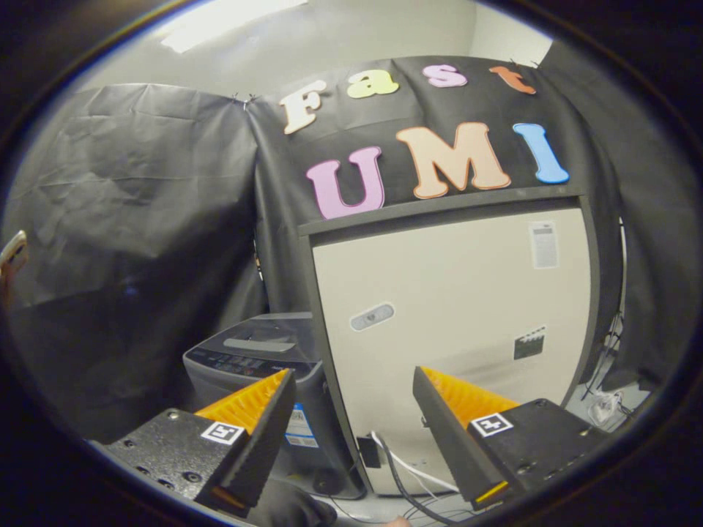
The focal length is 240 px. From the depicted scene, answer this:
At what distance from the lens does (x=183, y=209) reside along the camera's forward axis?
0.493m

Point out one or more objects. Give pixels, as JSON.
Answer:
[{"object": "washing machine", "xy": [247, 339]}, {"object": "tall pale cabinet", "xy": [452, 322]}]

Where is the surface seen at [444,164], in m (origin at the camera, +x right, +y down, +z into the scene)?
(0.230, -0.286, 0.519)

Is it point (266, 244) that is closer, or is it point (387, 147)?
point (387, 147)

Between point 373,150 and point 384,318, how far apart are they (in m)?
0.537

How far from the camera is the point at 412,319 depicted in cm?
19.2

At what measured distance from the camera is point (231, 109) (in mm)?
612

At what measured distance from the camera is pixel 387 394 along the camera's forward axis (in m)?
0.195

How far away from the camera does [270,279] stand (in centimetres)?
67.5

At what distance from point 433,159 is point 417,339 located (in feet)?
1.720

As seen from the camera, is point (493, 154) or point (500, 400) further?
point (493, 154)

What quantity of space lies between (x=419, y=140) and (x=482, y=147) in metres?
0.165

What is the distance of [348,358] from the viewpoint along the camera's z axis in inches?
7.90

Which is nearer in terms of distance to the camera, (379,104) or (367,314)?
(367,314)

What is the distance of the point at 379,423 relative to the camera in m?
0.196

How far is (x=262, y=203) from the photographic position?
67.0cm

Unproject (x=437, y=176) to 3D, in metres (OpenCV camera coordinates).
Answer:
(0.210, -0.247, 0.529)

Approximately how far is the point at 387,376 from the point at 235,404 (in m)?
0.147
